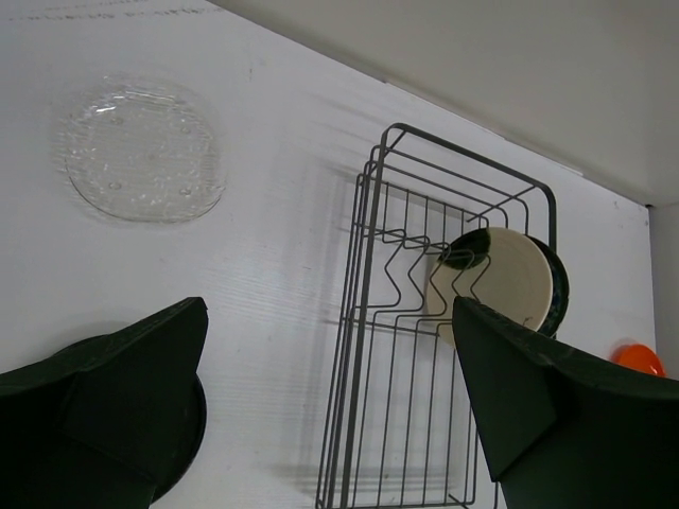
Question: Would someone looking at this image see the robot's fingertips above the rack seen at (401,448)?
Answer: Yes.

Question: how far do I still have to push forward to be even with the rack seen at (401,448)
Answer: Still 5.2 centimeters.

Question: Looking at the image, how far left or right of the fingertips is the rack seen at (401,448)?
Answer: Just about 7.5 centimeters right.

